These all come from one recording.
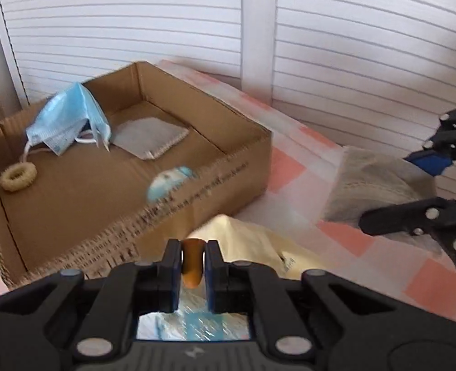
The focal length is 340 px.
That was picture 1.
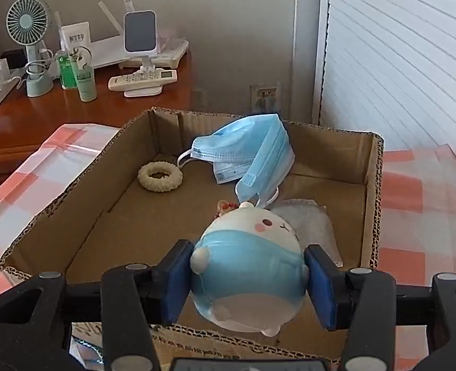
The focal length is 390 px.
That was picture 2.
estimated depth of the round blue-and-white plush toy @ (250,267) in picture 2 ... 123 mm.
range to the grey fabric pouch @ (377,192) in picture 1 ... 186 mm.
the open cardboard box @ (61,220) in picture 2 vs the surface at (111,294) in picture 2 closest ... The surface at (111,294) in picture 2.
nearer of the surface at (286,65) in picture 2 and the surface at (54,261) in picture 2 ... The surface at (54,261) in picture 2.
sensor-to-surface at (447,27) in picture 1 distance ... 333 mm.
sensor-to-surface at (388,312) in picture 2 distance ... 74 mm.
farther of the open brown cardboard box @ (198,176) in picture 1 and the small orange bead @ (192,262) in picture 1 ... The open brown cardboard box.
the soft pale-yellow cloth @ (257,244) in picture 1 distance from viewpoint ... 266 mm.
